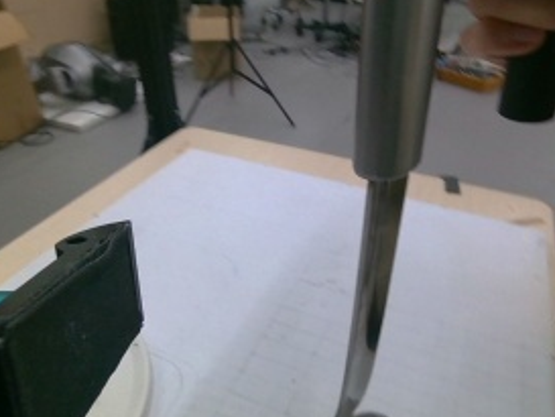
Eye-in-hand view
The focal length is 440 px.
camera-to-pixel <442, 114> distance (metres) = 2.4
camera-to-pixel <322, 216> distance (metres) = 0.5
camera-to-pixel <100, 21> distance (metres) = 3.1
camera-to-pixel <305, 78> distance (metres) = 2.8
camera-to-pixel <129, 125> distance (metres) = 2.3
